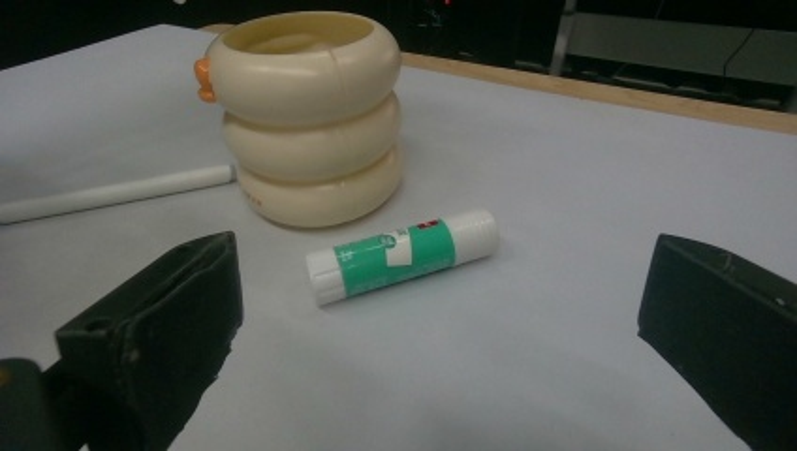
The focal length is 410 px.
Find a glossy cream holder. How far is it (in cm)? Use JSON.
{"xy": [297, 70], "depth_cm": 17.9}
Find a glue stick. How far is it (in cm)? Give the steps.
Location: (363, 265)
Endpoints: (311, 280), (494, 226)
Span in the image = √((494 - 311)² + (280 - 226)²) = 191 px
Physical span ≈ 9.4 cm
Distance = focal length · physical span / span in the image = 410 · 9.4 / 191 = 20.2 cm
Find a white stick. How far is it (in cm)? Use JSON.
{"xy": [31, 209], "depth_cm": 25.2}
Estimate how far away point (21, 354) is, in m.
0.183
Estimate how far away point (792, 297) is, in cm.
6.1
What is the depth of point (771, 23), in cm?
134.3
